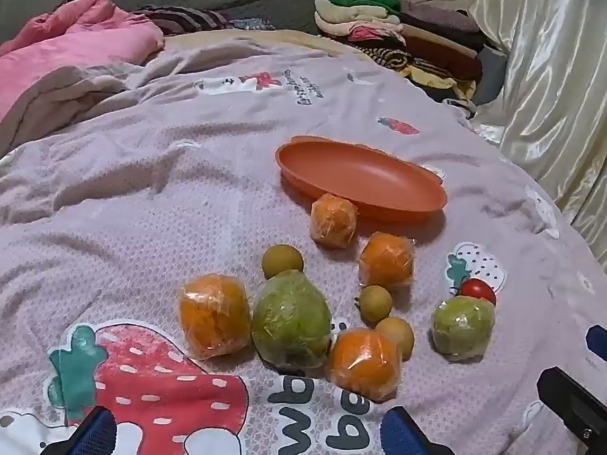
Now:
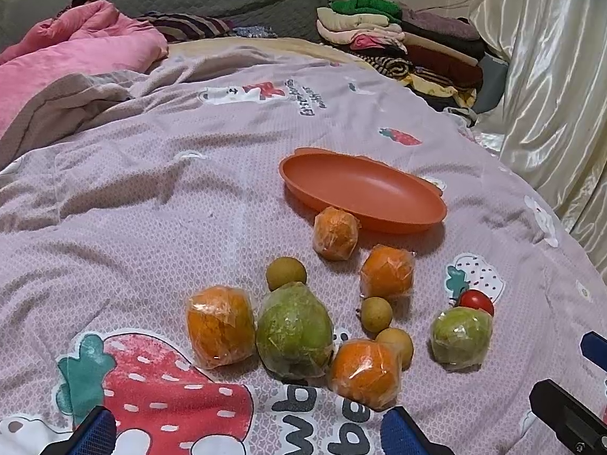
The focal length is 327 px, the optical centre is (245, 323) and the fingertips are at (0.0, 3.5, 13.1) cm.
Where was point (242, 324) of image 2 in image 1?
[236, 313]
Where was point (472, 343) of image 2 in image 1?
[474, 333]
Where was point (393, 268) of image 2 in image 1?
[393, 256]
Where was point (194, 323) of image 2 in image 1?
[187, 313]
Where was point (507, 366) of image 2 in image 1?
[510, 357]
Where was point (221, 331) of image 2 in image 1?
[214, 320]
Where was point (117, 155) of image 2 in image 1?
[111, 145]
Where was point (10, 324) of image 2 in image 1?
[2, 317]
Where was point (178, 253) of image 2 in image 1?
[172, 242]
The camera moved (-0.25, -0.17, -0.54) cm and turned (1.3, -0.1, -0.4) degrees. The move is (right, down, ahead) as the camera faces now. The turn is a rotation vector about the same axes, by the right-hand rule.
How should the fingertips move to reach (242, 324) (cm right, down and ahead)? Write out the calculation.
In image 1: (236, 313)
Lens distortion: small
With the camera's turn undone = (236, 313) rotated by (-1.3, 0.1, 0.4) degrees = (237, 320)
Parallax in x = 237 - 242 = -5 px, too small to triangulate
Depth ≈ 16.7 cm
Right of the camera = (x - centre x) · depth / focal length = (242 - 245) · 16.7 / 327 = -0.2 cm
Down from the camera = (y - centre y) · depth / focal length = (324 - 323) · 16.7 / 327 = 0.1 cm
Offset = (right, down, depth) - fingertips = (-0.2, 0.1, 16.7) - (0.0, 3.5, 13.1) = (-0.2, -3.4, 3.6) cm
Between the fingers? no
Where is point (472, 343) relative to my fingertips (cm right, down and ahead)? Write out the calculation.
In image 1: (474, 333)
Lens distortion: too large to triangulate
Depth ≈ 17.2 cm
Right of the camera ≈ 14.5 cm
Down from the camera ≈ 1.3 cm
Offset = (right, down, depth) - fingertips = (14.5, 1.3, 17.2) - (0.0, 3.5, 13.1) = (14.5, -2.2, 4.1) cm
Between the fingers? no
